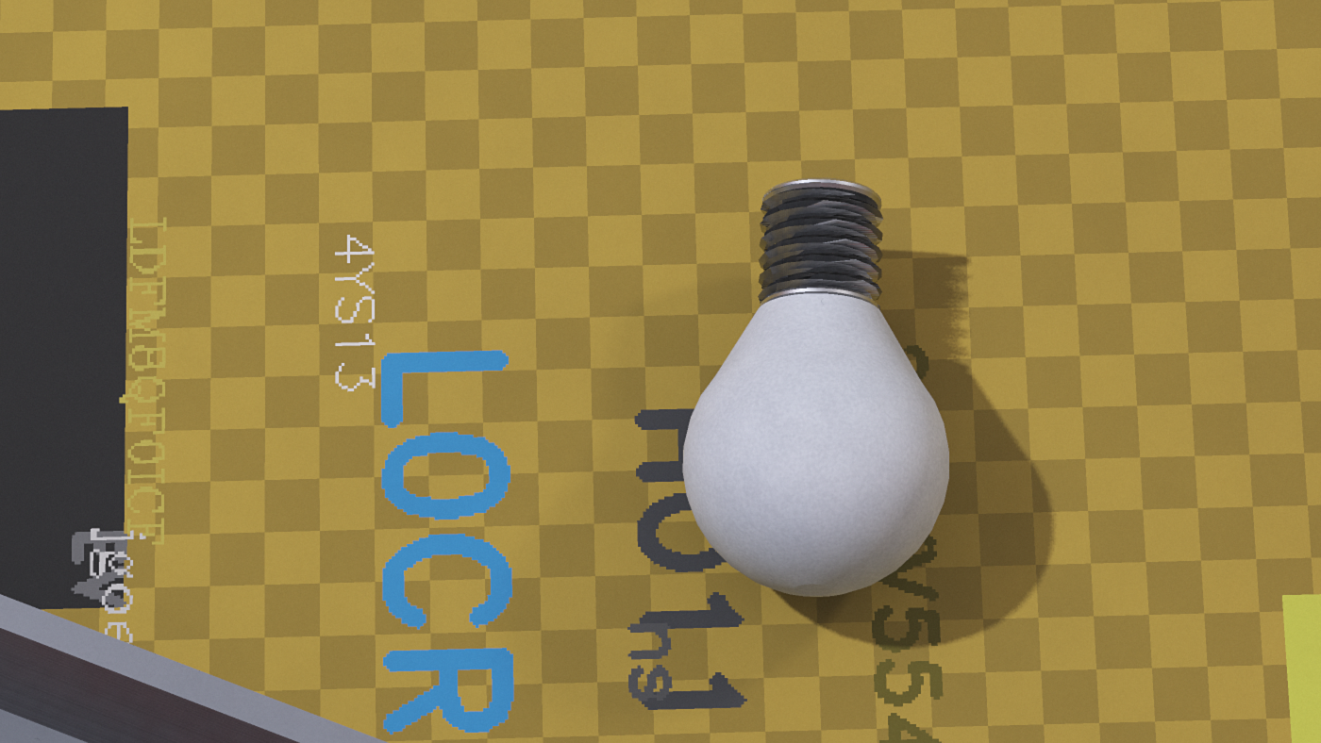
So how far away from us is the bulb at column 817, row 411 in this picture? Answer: 105.8 cm
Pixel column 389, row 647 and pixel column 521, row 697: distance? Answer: 3.0 cm
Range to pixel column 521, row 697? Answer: 109.5 cm
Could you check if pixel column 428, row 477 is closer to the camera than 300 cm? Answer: Yep
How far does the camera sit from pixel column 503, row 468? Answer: 111.2 cm
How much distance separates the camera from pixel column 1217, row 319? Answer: 112.1 cm
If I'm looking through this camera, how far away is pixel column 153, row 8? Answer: 114.7 cm
